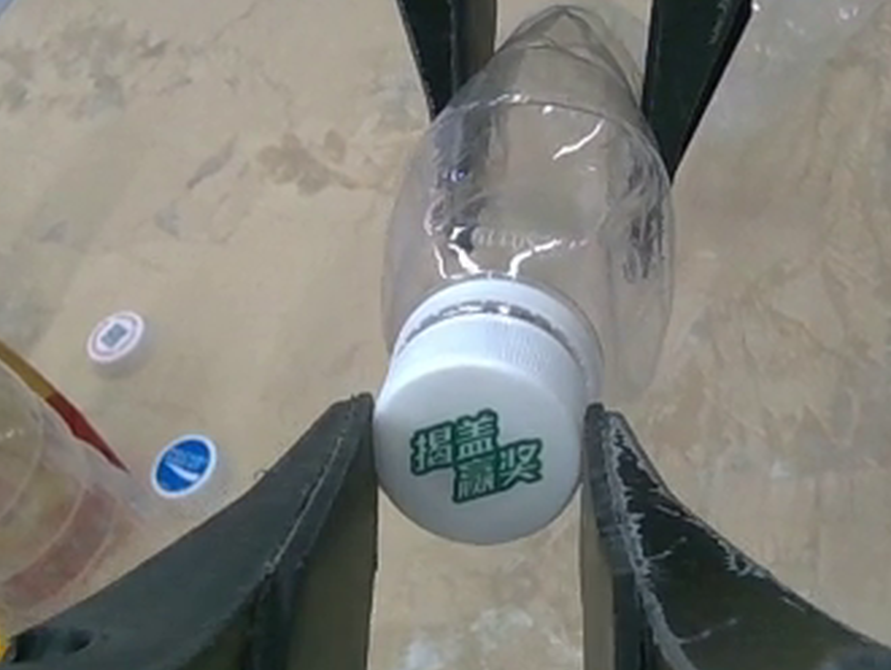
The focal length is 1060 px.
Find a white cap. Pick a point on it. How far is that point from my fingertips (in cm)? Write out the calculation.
Where the fingertips would meet: at (477, 439), depth ≈ 14.8 cm
White cap: at (492, 390), depth ≈ 13.6 cm
Ahead = object depth - fingertip depth = 13.6 - 14.8 = -1.2 cm
Right of the fingertips ≈ 0.3 cm
Down from the fingertips ≈ -0.8 cm
Straight-line distance = sqrt(ahead^2 + right^2 + down^2) = sqrt((-1.2)^2 + 0.3^2 + (-0.8)^2) = 1.5 cm
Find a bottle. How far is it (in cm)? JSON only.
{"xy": [533, 222], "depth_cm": 17.3}
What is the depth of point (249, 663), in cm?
7.6
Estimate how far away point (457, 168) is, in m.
0.182
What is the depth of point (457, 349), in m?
0.137
